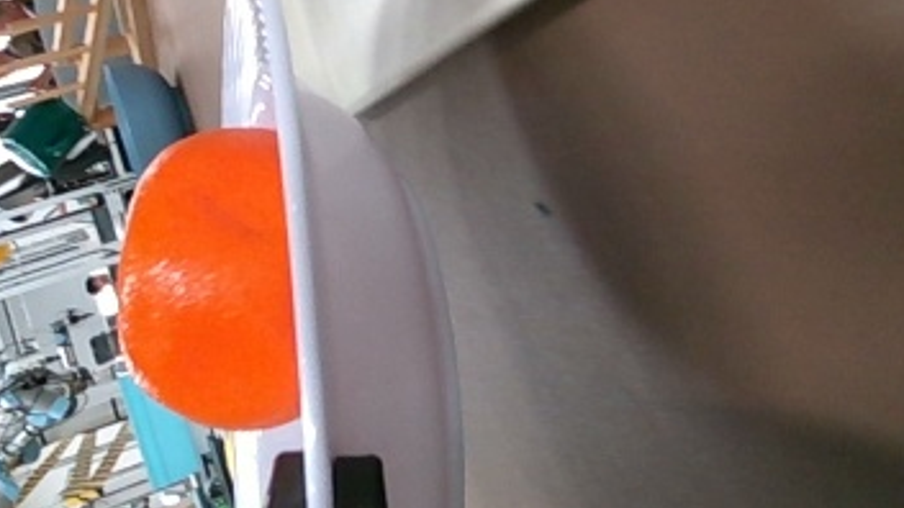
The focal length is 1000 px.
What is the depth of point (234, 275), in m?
0.194
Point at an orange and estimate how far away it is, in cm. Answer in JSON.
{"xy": [204, 286], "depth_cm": 19.5}
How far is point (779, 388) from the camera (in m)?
0.179
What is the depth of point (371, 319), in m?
0.164
